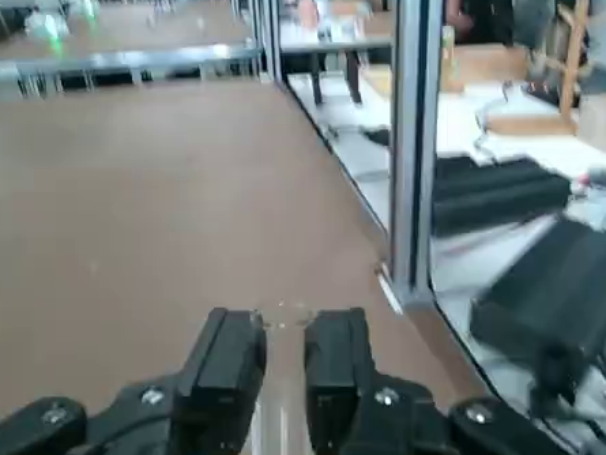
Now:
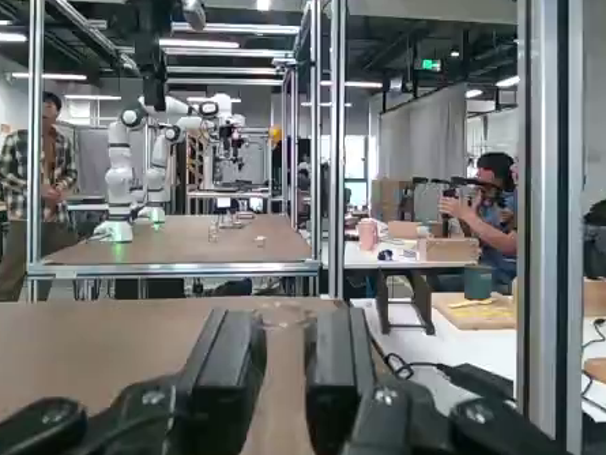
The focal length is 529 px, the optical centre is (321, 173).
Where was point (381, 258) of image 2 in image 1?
[321, 36]
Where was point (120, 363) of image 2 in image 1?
[78, 145]
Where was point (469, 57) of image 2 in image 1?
out of view
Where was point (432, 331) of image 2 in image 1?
[359, 99]
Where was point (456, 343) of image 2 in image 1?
[378, 108]
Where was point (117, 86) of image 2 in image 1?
out of view
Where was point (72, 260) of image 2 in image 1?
[10, 57]
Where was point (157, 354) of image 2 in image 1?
[111, 136]
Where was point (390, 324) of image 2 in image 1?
[321, 95]
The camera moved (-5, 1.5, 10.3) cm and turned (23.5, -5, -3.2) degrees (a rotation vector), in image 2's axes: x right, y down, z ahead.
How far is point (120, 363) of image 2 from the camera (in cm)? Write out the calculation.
In image 1: (78, 145)
Lens distortion: small
Corrected for the turn = (78, 145) rotated by (-23.5, 5, 3.2) degrees = (116, 354)
Disparity in y = 354 - 363 = -9 px, too small to triangulate
Depth by eye ≈ 106.8 cm
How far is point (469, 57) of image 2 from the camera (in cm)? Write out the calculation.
In image 1: out of view, so can't triangulate
Depth by eye ≈ 670.4 cm
